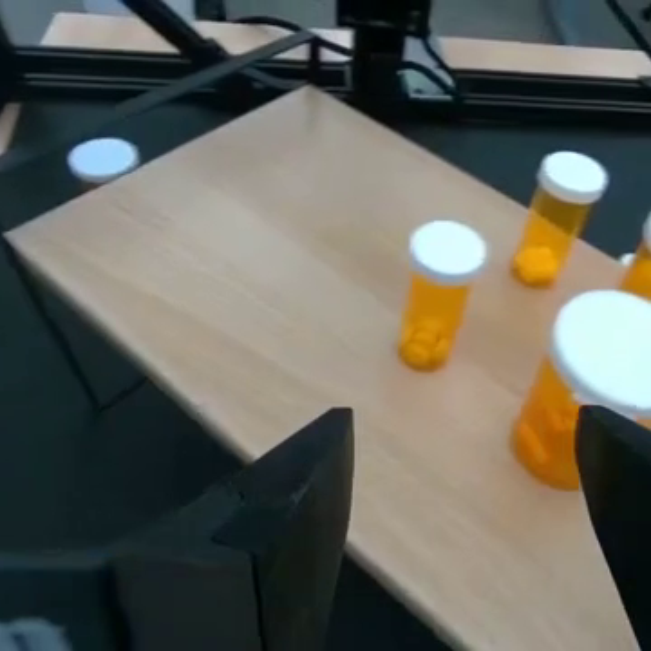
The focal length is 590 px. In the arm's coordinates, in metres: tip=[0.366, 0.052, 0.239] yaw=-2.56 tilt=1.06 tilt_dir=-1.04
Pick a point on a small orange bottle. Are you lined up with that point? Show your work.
Small orange bottle: at (447, 245)
Going straight down, the gripper lands at: (411, 590)
Gap right in the image ≈ 0.007 m
Gap up in the image ≈ 0.096 m
Image right, in the arm's axes = (cos(yaw), sin(yaw)) = (cos(-2.56), sin(-2.56)) = (-0.836, -0.549)
Image up, in the arm's axes = (-sin(yaw), cos(yaw)) = (0.549, -0.836)
Move = gap right × image right + gap up × image up = 0.007 × (-0.836, -0.549) + 0.096 × (0.549, -0.836) = (0.047, -0.084) m
New position = tip + move = (0.366, 0.052) + (0.047, -0.084) = (0.413, -0.032) m
Distance to move = √(0.047² + (-0.084)²) = 0.096 m
Lined up (within 0.02 m)? 0.096 ≥ 0.02, so no
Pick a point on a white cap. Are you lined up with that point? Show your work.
White cap: at (628, 364)
Going straight down, the gripper lands at: (411, 590)
Gap right in the image ≈ 0.058 m
Gap up in the image ≈ 0.047 m
Image right, in the arm's axes = (cos(yaw), sin(yaw)) = (cos(-2.56), sin(-2.56)) = (-0.836, -0.549)
Image up, in the arm's axes = (-sin(yaw), cos(yaw)) = (0.549, -0.836)
Move = gap right × image right + gap up × image up = 0.058 × (-0.836, -0.549) + 0.047 × (0.549, -0.836) = (-0.023, -0.071) m
New position = tip + move = (0.366, 0.052) + (-0.023, -0.071) = (0.343, -0.019) m
Distance to move = √((-0.023)² + (-0.071)²) = 0.075 m
Lined up (within 0.02 m)? 0.075 ≥ 0.02, so no
